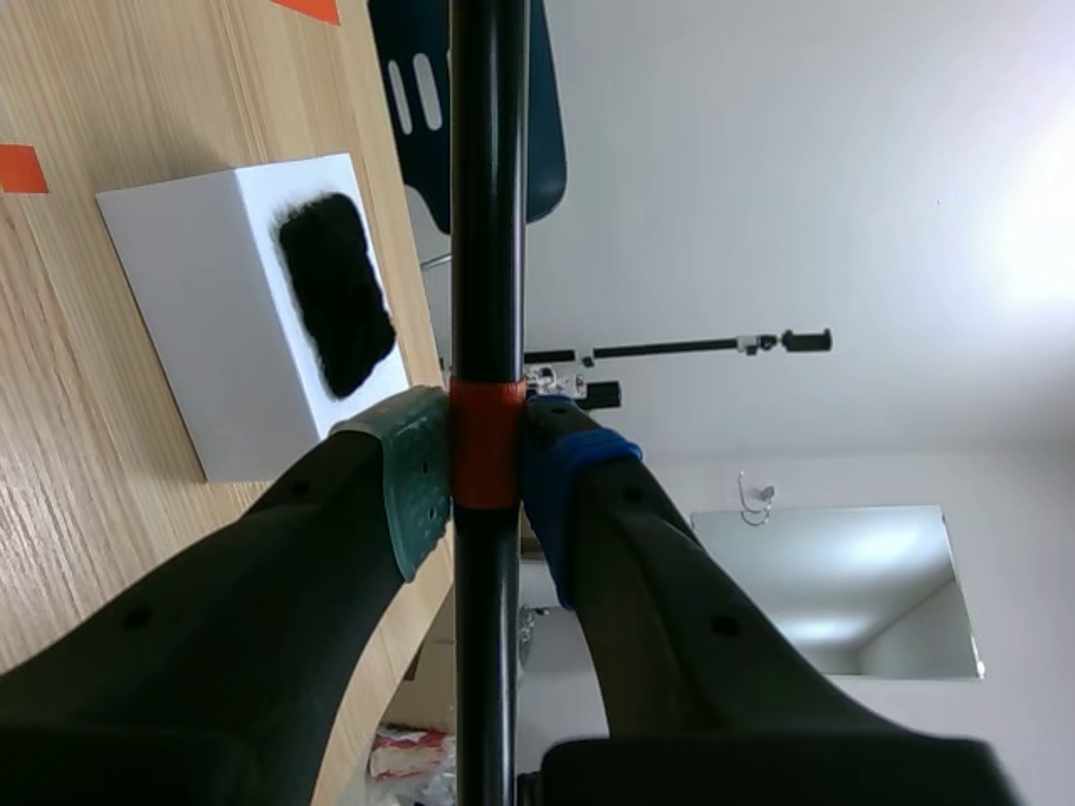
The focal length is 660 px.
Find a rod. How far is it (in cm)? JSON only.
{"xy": [486, 200], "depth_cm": 9.7}
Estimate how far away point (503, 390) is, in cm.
10.7
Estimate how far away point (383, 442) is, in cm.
9.3
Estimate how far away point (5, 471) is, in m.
0.252
